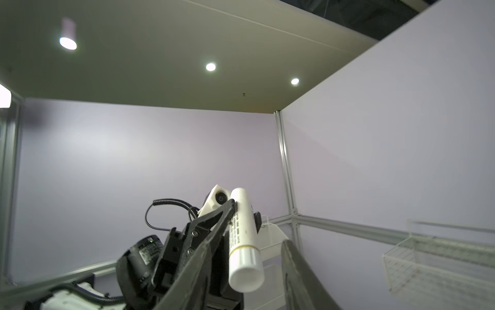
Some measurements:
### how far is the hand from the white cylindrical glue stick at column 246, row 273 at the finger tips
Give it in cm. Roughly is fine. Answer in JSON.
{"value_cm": 3}

